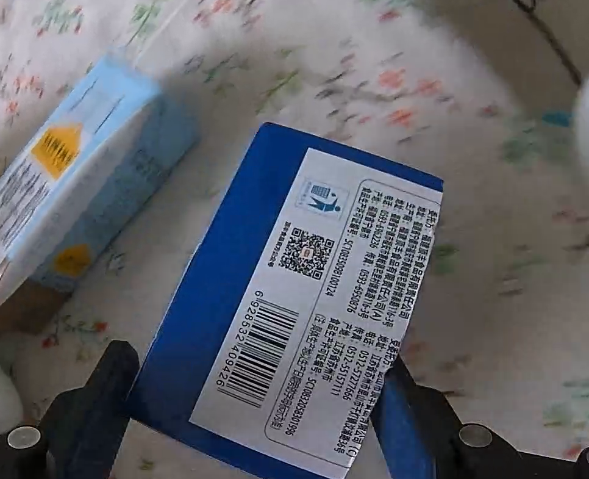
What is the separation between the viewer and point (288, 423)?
8.7 centimetres

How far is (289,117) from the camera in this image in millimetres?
170

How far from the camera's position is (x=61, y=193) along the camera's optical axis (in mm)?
144

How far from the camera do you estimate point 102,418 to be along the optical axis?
0.08 meters

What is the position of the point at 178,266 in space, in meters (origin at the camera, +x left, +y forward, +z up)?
(0.046, 0.162, -0.011)

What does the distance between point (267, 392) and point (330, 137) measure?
0.11m

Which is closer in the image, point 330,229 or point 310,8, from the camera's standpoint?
point 330,229

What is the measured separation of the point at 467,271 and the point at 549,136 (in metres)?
0.07

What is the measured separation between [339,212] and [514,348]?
0.09 m

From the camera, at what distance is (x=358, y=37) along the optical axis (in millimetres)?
171

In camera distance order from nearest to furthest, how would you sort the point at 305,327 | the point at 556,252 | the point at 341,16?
the point at 305,327, the point at 556,252, the point at 341,16

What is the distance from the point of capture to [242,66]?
18.1cm

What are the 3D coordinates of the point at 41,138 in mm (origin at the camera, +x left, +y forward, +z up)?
(108, 152, 43)

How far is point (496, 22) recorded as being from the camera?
0.50m

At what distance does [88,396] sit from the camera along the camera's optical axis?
0.257 feet

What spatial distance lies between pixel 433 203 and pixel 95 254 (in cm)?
13.8

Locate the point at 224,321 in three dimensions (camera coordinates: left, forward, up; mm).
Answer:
(16, 94, -19)

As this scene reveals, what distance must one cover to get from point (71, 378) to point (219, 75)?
0.507 feet

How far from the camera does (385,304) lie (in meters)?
0.09

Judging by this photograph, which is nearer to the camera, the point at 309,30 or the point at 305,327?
the point at 305,327

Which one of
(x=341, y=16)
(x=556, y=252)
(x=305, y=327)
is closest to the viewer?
(x=305, y=327)

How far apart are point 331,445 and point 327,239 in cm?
4.8
